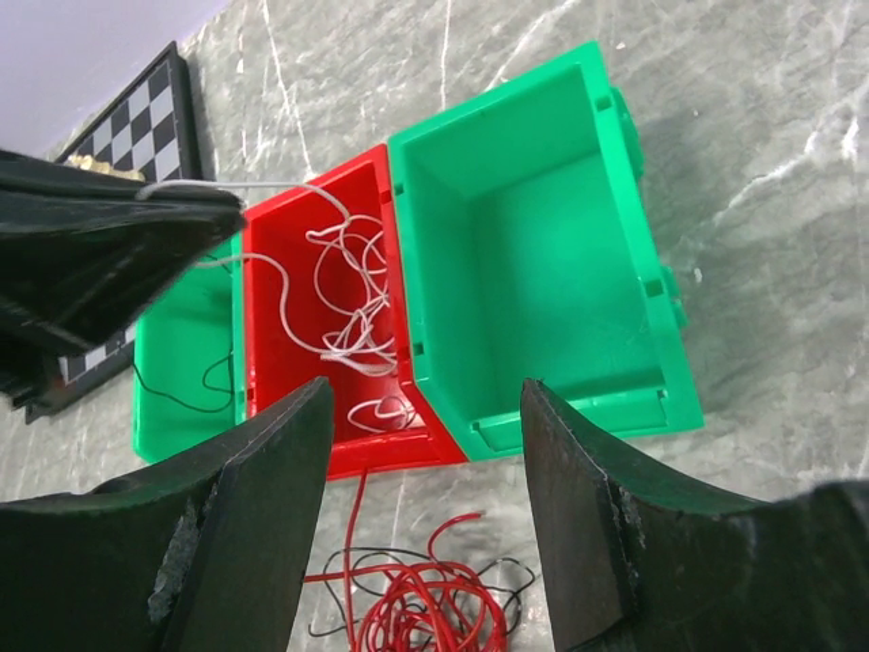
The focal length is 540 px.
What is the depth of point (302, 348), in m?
0.357
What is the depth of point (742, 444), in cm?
25.5
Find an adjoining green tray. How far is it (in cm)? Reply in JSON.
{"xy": [535, 277], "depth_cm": 32.2}
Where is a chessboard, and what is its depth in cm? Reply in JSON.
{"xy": [145, 132], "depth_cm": 55.5}
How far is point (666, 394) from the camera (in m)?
0.232
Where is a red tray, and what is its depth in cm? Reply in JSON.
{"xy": [281, 366], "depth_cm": 33.8}
